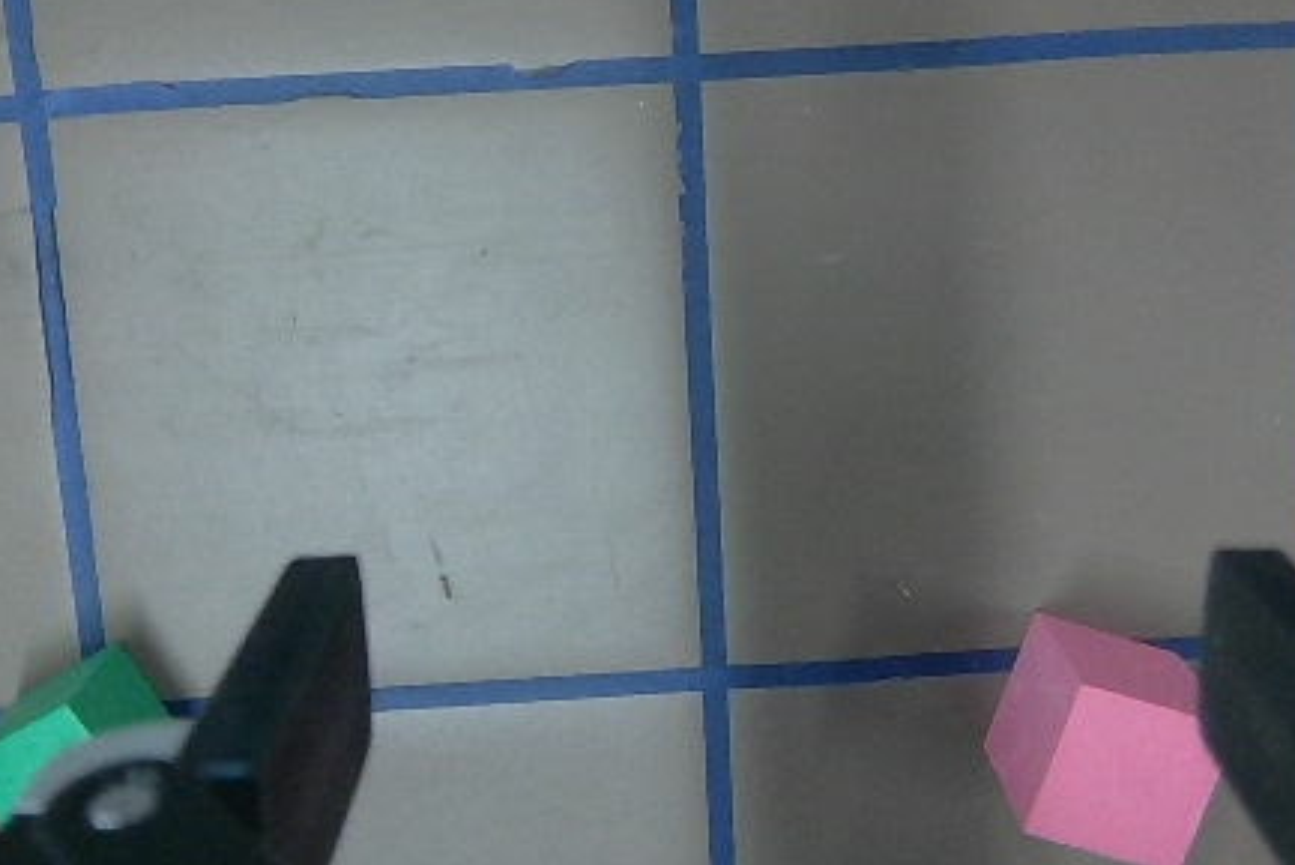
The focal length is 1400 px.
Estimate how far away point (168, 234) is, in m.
0.51
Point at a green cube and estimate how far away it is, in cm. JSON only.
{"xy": [103, 695], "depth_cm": 51.2}
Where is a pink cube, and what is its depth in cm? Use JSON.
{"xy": [1093, 740], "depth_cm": 48.7}
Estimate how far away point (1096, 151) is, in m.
0.52
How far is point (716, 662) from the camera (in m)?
0.55
